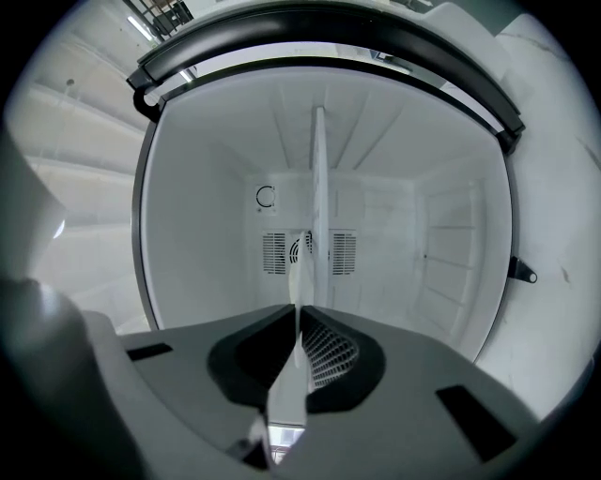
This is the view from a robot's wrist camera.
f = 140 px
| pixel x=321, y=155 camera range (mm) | 121 |
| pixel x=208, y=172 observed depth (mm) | 164 |
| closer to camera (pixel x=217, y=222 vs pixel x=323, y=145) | pixel x=323, y=145 |
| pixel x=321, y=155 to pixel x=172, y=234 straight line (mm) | 171 |
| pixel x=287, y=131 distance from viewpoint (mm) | 151 |
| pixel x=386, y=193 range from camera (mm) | 283 |
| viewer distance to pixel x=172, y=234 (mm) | 118 |
